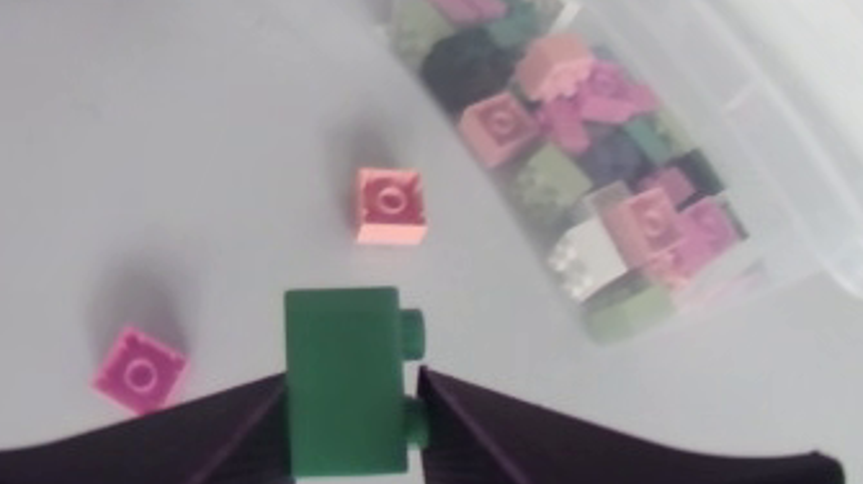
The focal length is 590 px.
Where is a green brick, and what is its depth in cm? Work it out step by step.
Pixel: (349, 387)
Endpoints: (352, 289), (357, 475)
Span in the image = sqrt((357 - 352)**2 + (475 - 289)**2) = 186 px
Real span ~ 3.2 cm
Distance = focal length * real span / span in the image = 590 * 3.2 / 186 = 10.2 cm
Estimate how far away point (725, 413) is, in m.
0.276
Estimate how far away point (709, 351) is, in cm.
29.3
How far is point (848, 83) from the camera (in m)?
0.227
